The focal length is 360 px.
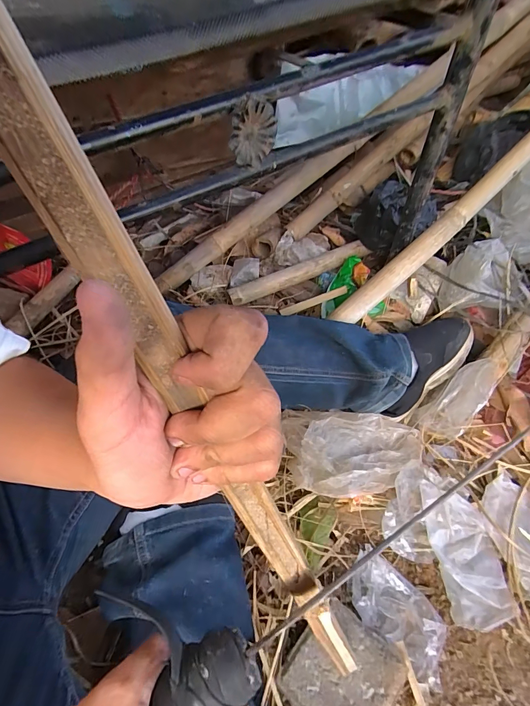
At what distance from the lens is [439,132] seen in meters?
0.56

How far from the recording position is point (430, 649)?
385mm

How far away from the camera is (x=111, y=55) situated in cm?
29.3

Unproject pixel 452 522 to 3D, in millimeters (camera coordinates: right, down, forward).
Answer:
(257, 234, 494)

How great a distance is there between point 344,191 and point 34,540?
2.846 ft

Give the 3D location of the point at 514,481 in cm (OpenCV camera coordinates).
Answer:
(38.2, 19.7, 55.0)

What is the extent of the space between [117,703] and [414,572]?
0.41m

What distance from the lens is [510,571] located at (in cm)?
46.6

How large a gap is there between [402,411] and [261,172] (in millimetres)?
426

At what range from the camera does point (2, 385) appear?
0.846ft

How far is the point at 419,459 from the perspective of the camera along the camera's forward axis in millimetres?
522

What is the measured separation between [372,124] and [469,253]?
0.37 meters

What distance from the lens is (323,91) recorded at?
40.28 inches

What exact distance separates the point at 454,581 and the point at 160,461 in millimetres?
485

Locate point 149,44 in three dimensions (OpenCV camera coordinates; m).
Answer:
(-0.095, -0.254, 0.295)

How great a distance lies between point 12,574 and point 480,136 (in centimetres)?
141.3

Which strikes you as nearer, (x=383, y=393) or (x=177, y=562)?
(x=177, y=562)

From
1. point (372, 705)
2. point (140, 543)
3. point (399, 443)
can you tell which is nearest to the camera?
point (372, 705)

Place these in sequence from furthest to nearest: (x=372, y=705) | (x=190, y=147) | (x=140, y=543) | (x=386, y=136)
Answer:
1. (x=386, y=136)
2. (x=190, y=147)
3. (x=140, y=543)
4. (x=372, y=705)

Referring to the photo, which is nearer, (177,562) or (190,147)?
(177,562)

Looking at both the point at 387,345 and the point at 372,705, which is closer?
the point at 372,705

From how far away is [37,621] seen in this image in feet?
1.12

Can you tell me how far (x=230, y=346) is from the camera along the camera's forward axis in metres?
0.12
